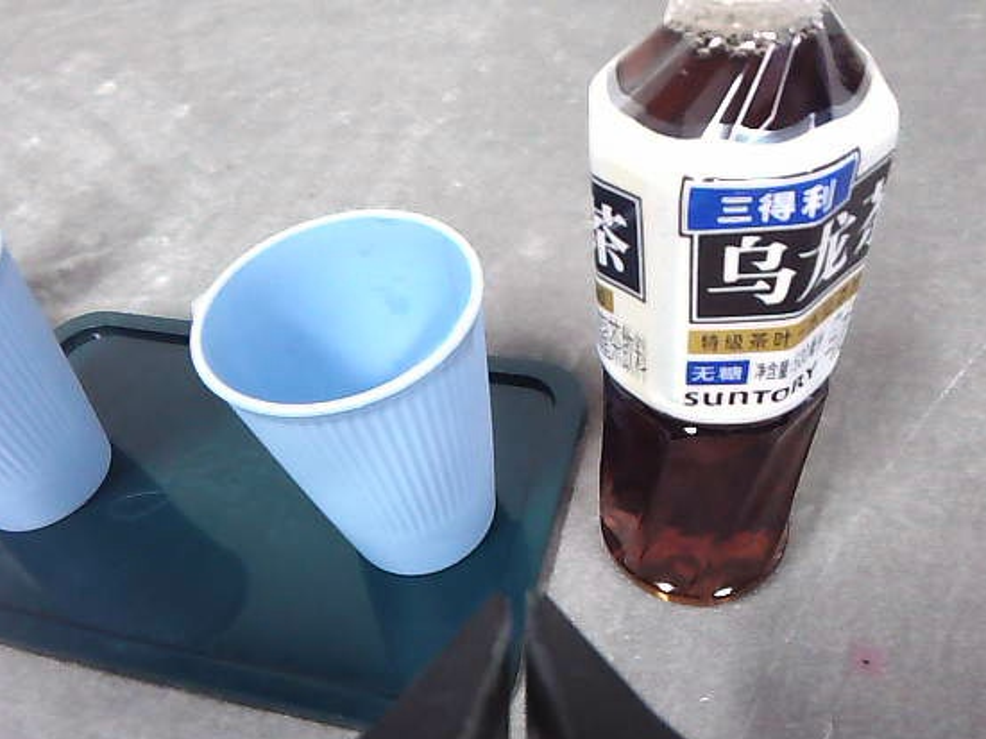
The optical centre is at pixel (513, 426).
1. Along the camera axes (x right, y down, z forward), how far is the bottle from the camera in each direction? Give signed values in centimetres.
[4.2, -5.5, 14.8]
2. Estimate the offset from the camera to the blue cup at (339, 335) in centimetres, expressed along x right, y down, z forward.
[-6.1, -3.2, 28.1]
